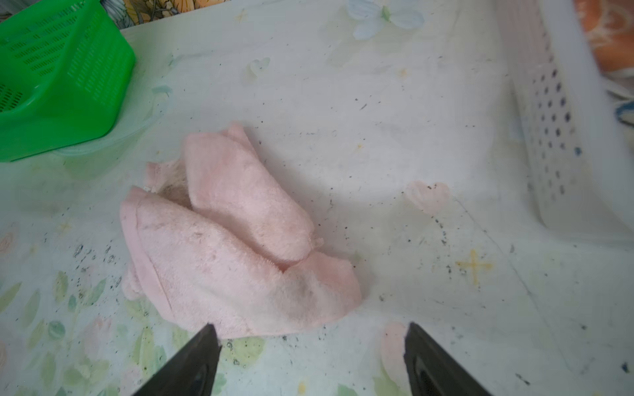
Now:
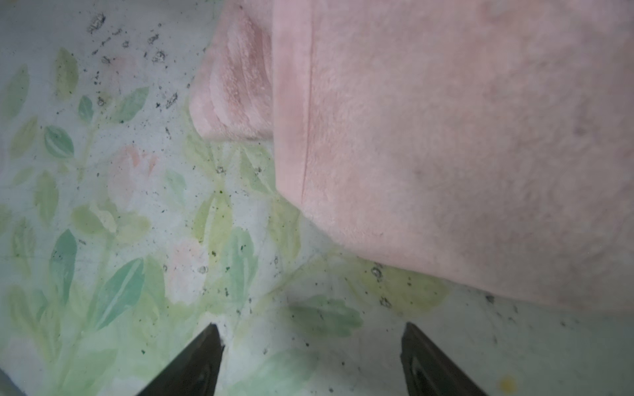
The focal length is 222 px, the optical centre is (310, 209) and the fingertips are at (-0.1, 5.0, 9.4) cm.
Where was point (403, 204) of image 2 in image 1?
[221, 305]
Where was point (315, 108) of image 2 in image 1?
[162, 279]
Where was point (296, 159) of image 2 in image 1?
[163, 301]
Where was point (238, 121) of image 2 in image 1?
[141, 289]
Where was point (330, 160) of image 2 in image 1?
[180, 296]
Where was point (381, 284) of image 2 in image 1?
[233, 351]
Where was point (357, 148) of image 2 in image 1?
[190, 287]
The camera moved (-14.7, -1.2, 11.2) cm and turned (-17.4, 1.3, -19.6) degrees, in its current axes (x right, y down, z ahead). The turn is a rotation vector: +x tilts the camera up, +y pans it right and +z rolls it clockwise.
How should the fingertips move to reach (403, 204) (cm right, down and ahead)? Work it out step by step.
In image 1: (221, 305)
Lens distortion: small
With the camera's turn undone = (221, 305) rotated by (17.4, -1.3, 19.6) degrees = (206, 201)
Parallax in x = 206 - 403 = -197 px
Pixels from centre = 206 - 310 = -104 px
Depth = (focal length × move right - pixels from centre × move ahead) / parallax = (222 × (-14.7) - (-104) × 11.2) / (-197) = (-3263.4 - (-1164.8)) / (-197) = -2098.6 / (-197) = 10.7 cm
Right of the camera = (x - centre x) × depth / focal length = (403 - 310) × 10.7 / 222 = 4.5 cm
Down from the camera = (y - centre y) × depth / focal length = (204 - 209) × 10.7 / 222 = -0.2 cm
From the fingertips = (right, down, depth) - fingertips = (4.5, -0.2, 10.7) - (-0.1, 5.0, 9.4) = (4.6, -5.2, 1.3) cm
Would closing now pinch that exact spot? no
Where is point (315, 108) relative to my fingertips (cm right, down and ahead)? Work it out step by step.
In image 1: (162, 279)
Lens distortion: small
With the camera's turn undone = (162, 279) rotated by (17.4, -1.3, 19.6) degrees = (153, 157)
Parallax in x = 153 - 315 = -162 px
Pixels from centre = 153 - 310 = -157 px
Depth = (focal length × move right - pixels from centre × move ahead) / parallax = (222 × (-14.7) - (-157) × 11.2) / (-162) = (-3263.4 - (-1758.4)) / (-162) = -1505 / (-162) = 9.3 cm
Right of the camera ≈ 0.2 cm
Down from the camera ≈ -3.9 cm
From the fingertips = (right, down, depth) - fingertips = (0.2, -3.9, 9.3) - (-0.1, 5.0, 9.4) = (0.3, -8.9, -0.1) cm
Would closing now pinch that exact spot? no
